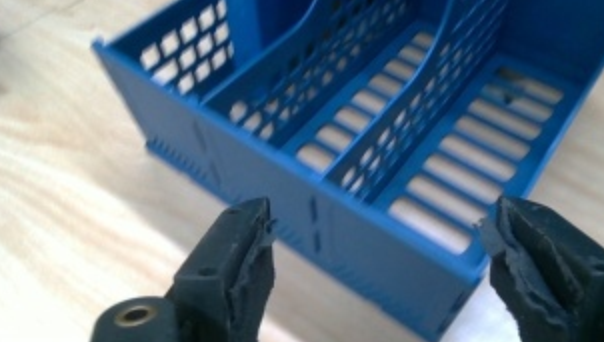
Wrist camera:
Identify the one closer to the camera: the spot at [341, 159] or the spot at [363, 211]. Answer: spot at [363, 211]
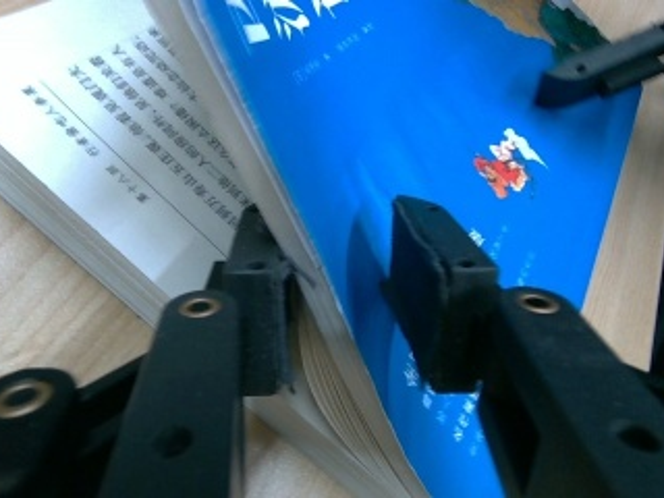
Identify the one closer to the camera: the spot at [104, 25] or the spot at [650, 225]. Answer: spot at [104, 25]
